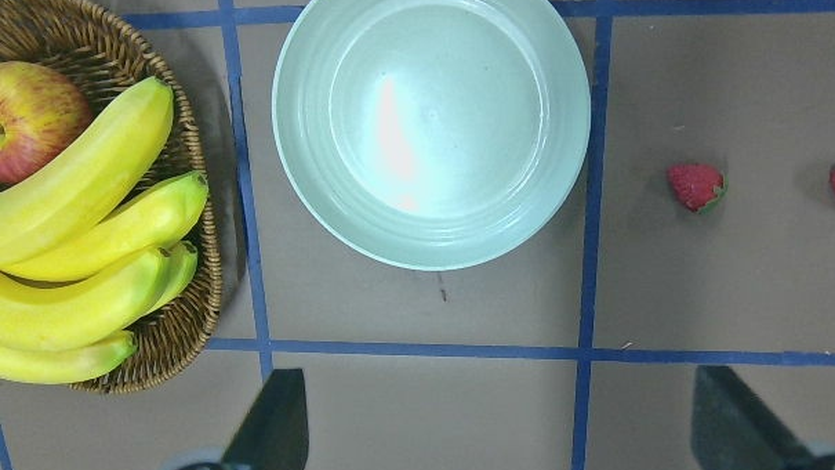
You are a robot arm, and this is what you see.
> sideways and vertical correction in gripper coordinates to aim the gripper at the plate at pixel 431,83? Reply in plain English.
To center the plate at pixel 431,83 on the tool axis, the gripper moves 1.2 in left and 2.9 in up.
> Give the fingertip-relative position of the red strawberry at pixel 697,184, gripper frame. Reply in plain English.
Travel 5.3 in right, 0.5 in up and 9.8 in forward.
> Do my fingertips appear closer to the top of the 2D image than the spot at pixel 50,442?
Yes.
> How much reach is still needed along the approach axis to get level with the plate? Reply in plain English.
Around 10.7 in to go.
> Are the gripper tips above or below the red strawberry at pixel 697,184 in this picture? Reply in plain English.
The gripper tips appear below the red strawberry at pixel 697,184 in the picture.
